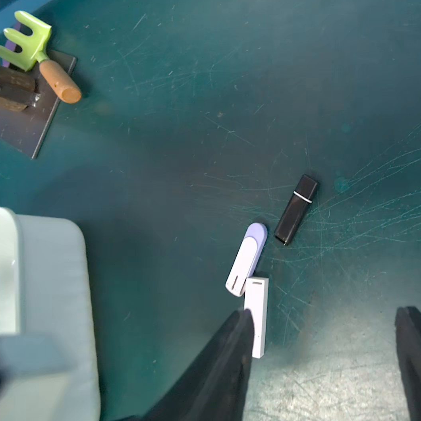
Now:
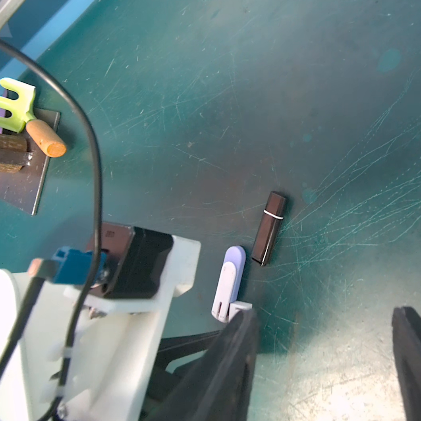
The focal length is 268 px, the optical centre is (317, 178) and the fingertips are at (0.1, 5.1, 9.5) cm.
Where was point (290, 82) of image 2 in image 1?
[335, 72]
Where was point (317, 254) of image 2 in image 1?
[342, 242]
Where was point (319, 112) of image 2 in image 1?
[361, 106]
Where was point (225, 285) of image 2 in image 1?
[243, 260]
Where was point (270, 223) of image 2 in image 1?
[299, 204]
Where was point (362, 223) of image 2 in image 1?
[391, 219]
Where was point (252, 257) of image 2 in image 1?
[276, 235]
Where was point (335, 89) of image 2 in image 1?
[380, 86]
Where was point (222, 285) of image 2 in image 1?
[240, 259]
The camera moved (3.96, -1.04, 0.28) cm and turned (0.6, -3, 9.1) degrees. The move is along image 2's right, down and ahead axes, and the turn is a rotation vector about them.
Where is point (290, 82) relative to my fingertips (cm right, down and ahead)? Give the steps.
In image 1: (335, 72)
Lens distortion: small
Without the rotation = (335, 72) rotated by (-0.6, 3, -9.1) degrees = (332, 72)
Shift in x = 332 - 290 = 42 px
Pixels from centre = 332 - 317 = 15 px
Depth = (focal length * move right - pixels from centre * move ahead) / shift = (268 * 3.96 - 15 * 0.28) / 42 = (1061.28 - 4.2) / 42 = 1057.08 / 42 = 25.2 cm
Right of the camera: about -2.5 cm
Down from the camera: about -8.3 cm
From the fingertips = (right, down, depth) - fingertips = (-2.5, -8.3, 25.2) - (0.1, 5.1, 9.5) = (-2.6, -13.4, 15.7) cm
If I closed now, would that point be between the fingertips? no
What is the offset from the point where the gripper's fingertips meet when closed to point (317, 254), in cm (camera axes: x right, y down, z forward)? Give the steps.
In image 1: (342, 242)
Lens distortion: small
Without the rotation = (342, 242) rotated by (-0.6, 3, -9.1) degrees = (366, 240)
Shift in x = 366 - 317 = 49 px
Pixels from centre = 366 - 317 = 49 px
Depth = (focal length * move right - pixels from centre * move ahead) / shift = (268 * 3.96 - 49 * 0.28) / 49 = (1061.28 - 13.72) / 49 = 1047.56 / 49 = 21.4 cm
Right of the camera: about 0.0 cm
Down from the camera: about 5.7 cm
From the fingertips = (right, down, depth) - fingertips = (0.0, 5.7, 21.4) - (0.1, 5.1, 9.5) = (-0.1, 0.6, 11.9) cm
If I closed now, would that point be between the fingertips? no
